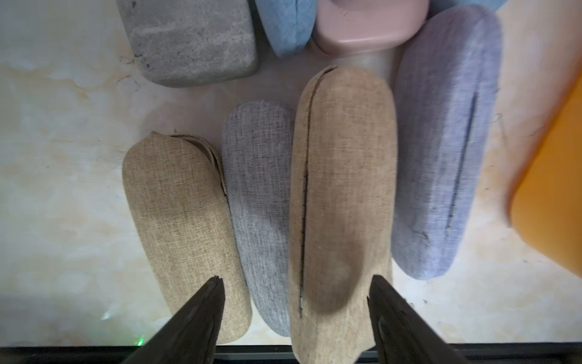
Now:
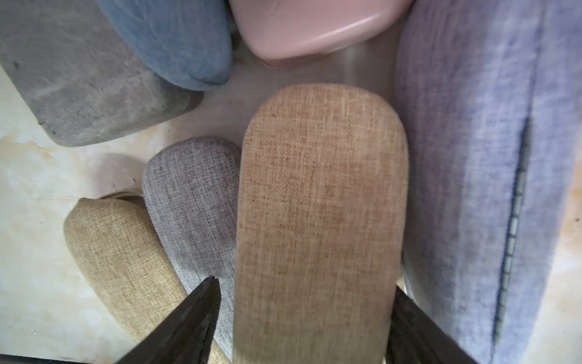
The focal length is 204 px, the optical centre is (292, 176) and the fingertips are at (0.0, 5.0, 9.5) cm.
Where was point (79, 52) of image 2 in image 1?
[197, 8]
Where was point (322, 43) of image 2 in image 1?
[365, 43]
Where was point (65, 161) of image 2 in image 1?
[102, 104]
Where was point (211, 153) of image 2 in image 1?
[273, 112]
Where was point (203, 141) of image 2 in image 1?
[270, 101]
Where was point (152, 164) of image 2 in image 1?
[231, 112]
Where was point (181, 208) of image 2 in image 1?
[242, 151]
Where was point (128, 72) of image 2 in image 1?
[234, 31]
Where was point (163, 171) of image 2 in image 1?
[237, 118]
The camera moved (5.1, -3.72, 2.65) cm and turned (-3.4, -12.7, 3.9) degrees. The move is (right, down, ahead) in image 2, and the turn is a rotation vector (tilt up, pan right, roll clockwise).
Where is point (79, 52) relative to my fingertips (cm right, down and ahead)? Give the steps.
Same point in image 1: (197, 8)
Lens distortion: small
Without the rotation = (197, 8) rotated by (3.4, 12.7, -3.9) degrees = (234, 7)
Disparity in x = 234 − 79 = 155 px
Pixels from centre = 234 − 292 = -58 px
Depth = (focal length × move right − pixels from centre × move ahead) / disparity = (204 × 5.1 − (-58) × 2.65) / 155 = (1040.4 − (-153.7)) / 155 = 1194.1 / 155 = 7.7 cm
Right of the camera ≈ -8.1 cm
Down from the camera ≈ -4.4 cm
From the fingertips = (right, down, depth) − fingertips = (-8.1, -4.4, 7.7) − (0.0, 5.0, 9.5) = (-8.1, -9.4, -1.8) cm
Between the fingers? no
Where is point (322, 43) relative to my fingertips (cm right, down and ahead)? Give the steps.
Same point in image 1: (365, 43)
Lens distortion: small
Without the rotation = (365, 43) rotated by (3.4, 12.7, -3.9) degrees = (415, 1)
Disparity in x = 415 − 322 = 93 px
Pixels from centre = 415 − 292 = 123 px
Depth = (focal length × move right − pixels from centre × move ahead) / disparity = (204 × 5.1 − 123 × 2.65) / 93 = (1040.4 − 325.95) / 93 = 714.45 / 93 = 7.7 cm
Right of the camera ≈ 1.1 cm
Down from the camera ≈ -4.7 cm
From the fingertips = (right, down, depth) − fingertips = (1.1, -4.7, 7.7) − (0.0, 5.0, 9.5) = (1.1, -9.7, -1.8) cm
Between the fingers? no
